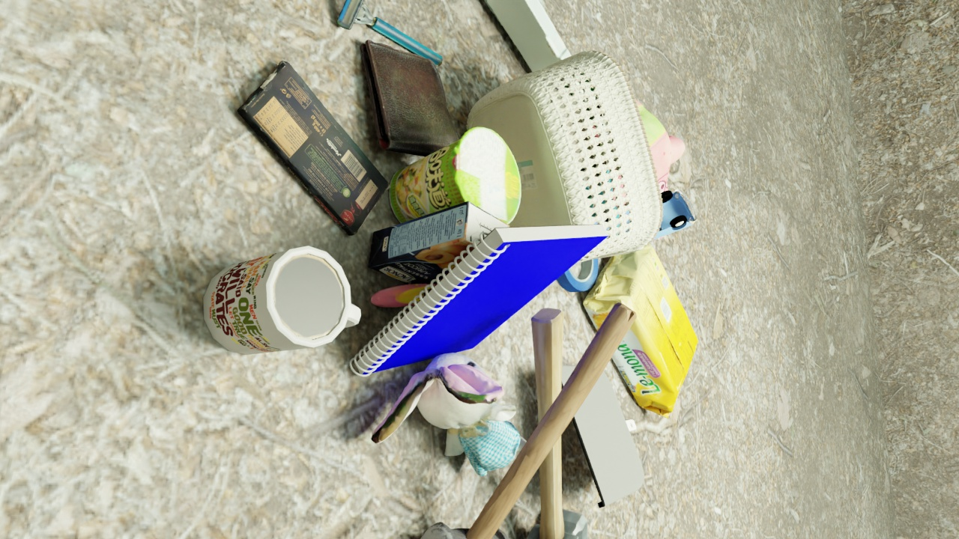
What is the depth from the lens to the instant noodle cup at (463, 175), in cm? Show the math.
Edges: (390, 182), (521, 181)
Actual size across the line of sight ≈ 13.2 cm
Apparent size = √((521 − 390)² + (182 − 181)²) = 131 px
Focal length ≈ 690 px
Distance from the camera = focal length × actual size / apparent size = 690 × 13.2 / 131 = 69.5 cm
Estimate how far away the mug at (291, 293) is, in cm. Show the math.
Edges: (205, 323), (350, 285)
Actual size across the line of sight ≈ 11.8 cm
Apparent size = √((350 − 205)² + (323 − 285)²) = 150 px
Distance from the camera = focal length × actual size / apparent size = 690 × 11.8 / 150 = 54.3 cm
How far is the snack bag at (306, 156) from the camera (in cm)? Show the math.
Edges: (260, 85), (368, 214)
Actual size across the line of sight ≈ 15.4 cm
Apparent size = √((368 − 260)² + (214 − 85)²) = 168 px
Distance from the camera = focal length × actual size / apparent size = 690 × 15.4 / 168 = 63.2 cm
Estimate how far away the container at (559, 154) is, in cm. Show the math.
Edges: (535, 71), (607, 257)
Actual size across the line of sight ≈ 23.1 cm
Apparent size = √((607 − 535)² + (257 − 71)²) = 199 px
Distance from the camera = focal length × actual size / apparent size = 690 × 23.1 / 199 = 80.1 cm
